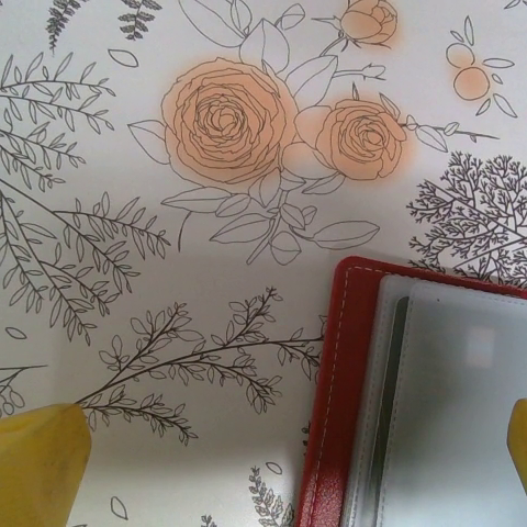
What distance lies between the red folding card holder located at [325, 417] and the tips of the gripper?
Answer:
3.2 cm.
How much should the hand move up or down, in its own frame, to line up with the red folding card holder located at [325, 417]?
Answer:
Down: 2.2 cm.
